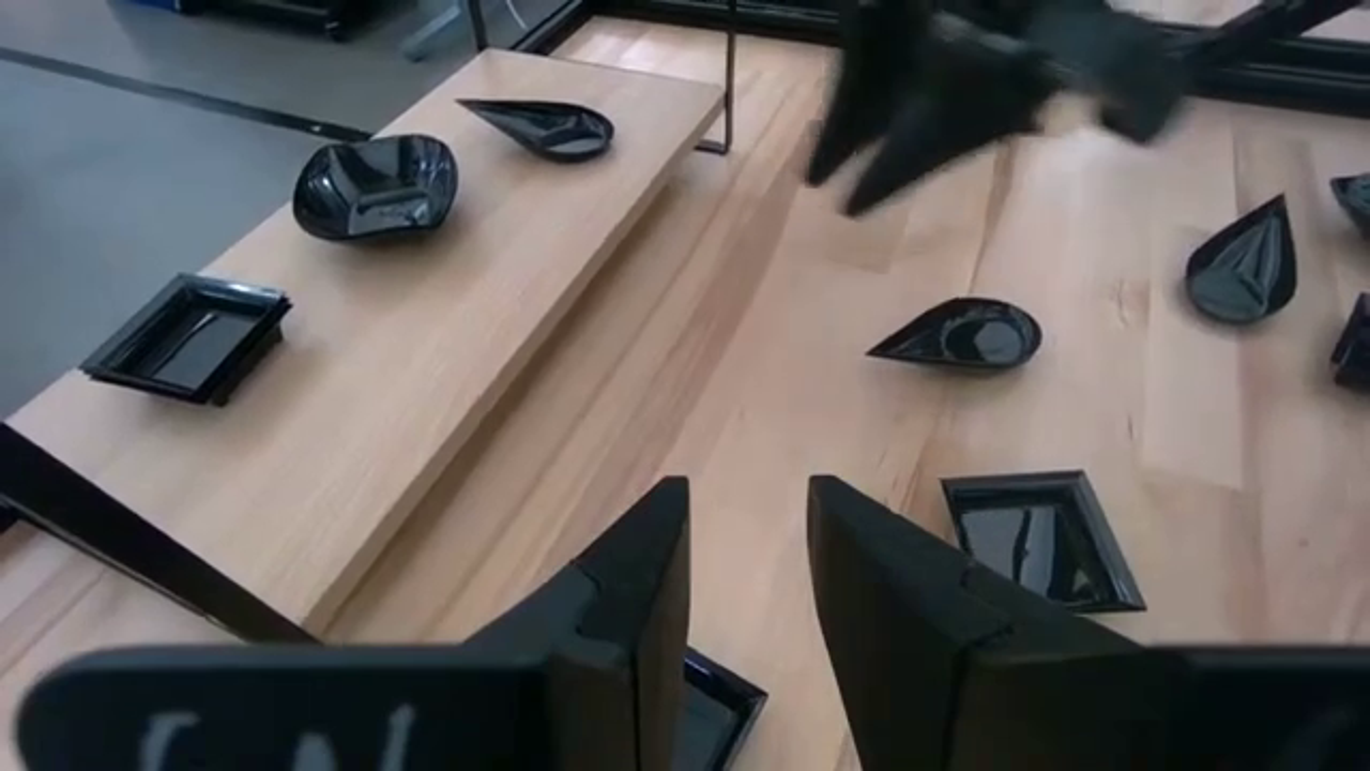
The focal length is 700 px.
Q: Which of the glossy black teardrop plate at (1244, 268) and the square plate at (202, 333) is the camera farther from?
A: The farther one is the glossy black teardrop plate.
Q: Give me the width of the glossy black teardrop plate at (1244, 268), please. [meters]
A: It's about 0.06 meters across.
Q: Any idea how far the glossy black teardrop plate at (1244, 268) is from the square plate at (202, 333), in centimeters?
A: I'd say 53 centimeters.
